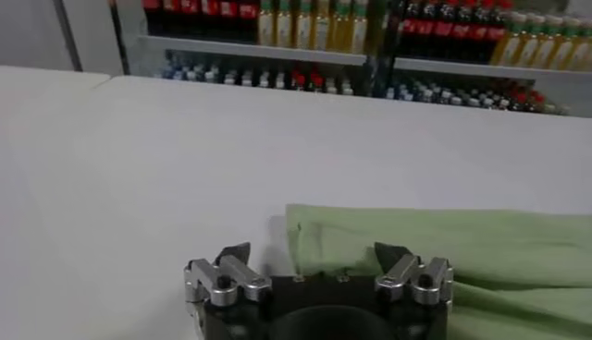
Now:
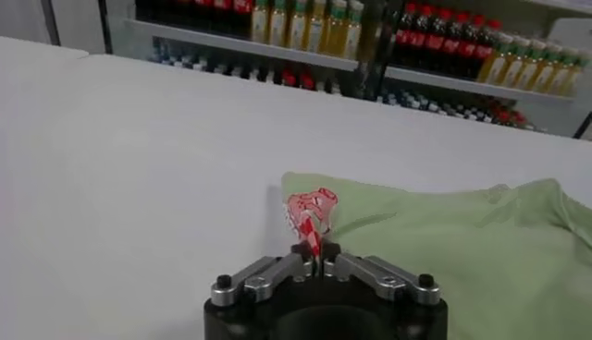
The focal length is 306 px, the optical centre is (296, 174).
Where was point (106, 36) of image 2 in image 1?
[122, 53]
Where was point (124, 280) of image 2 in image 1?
[163, 286]
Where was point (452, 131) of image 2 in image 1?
[462, 122]
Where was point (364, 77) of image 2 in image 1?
[374, 70]
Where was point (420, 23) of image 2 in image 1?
[427, 11]
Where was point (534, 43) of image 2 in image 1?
[549, 19]
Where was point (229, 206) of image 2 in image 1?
[249, 213]
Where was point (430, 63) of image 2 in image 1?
[440, 50]
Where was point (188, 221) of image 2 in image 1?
[213, 230]
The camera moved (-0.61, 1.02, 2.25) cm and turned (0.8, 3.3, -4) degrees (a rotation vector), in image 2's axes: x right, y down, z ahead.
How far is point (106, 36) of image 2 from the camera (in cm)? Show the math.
Same point in image 1: (122, 53)
Lens distortion: small
Without the rotation = (122, 53) rotated by (-0.8, -3.3, 4) degrees = (108, 41)
Disparity in y = 41 - 36 = 5 px, too small to triangulate
Depth by eye ≈ 107.3 cm
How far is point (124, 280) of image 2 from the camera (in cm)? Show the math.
Same point in image 1: (163, 286)
Lens distortion: small
Without the rotation = (163, 286) rotated by (-0.8, -3.3, 4) degrees = (133, 284)
Disparity in x = 133 - 124 = 9 px, too small to triangulate
Depth by eye ≈ 19.4 cm
